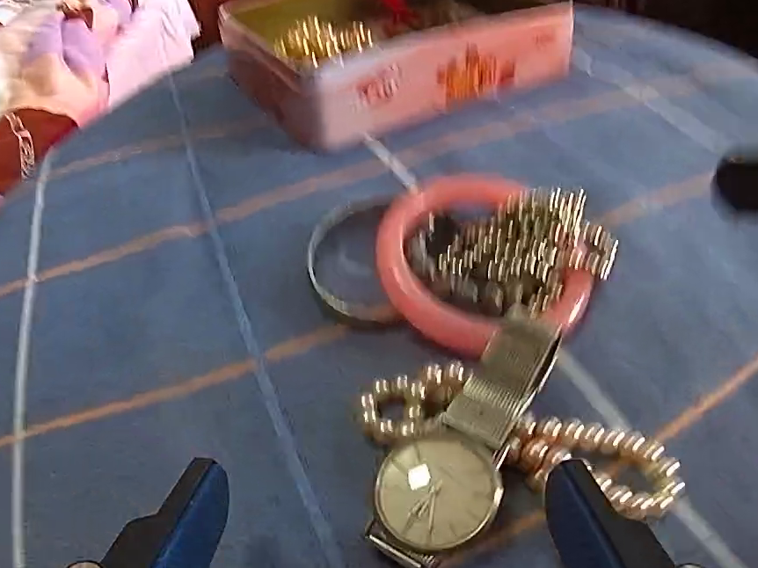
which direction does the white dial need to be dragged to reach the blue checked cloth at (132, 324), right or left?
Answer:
left
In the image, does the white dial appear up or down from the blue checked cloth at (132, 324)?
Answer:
down
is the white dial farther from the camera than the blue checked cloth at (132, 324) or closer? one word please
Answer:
closer
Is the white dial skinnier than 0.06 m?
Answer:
yes
